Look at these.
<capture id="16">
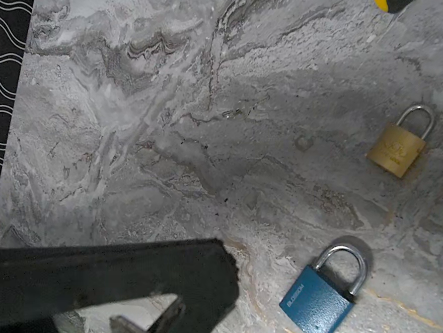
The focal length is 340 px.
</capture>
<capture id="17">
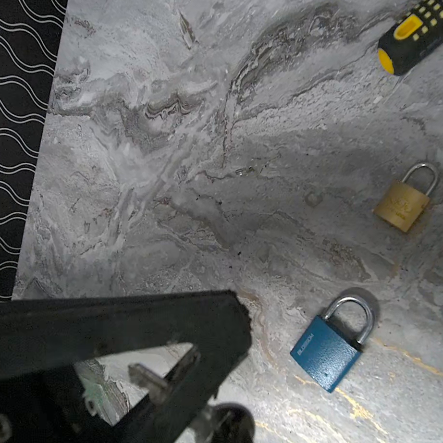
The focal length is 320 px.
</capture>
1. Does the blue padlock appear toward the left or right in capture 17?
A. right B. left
A. right
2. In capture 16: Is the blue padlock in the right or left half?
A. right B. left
A. right
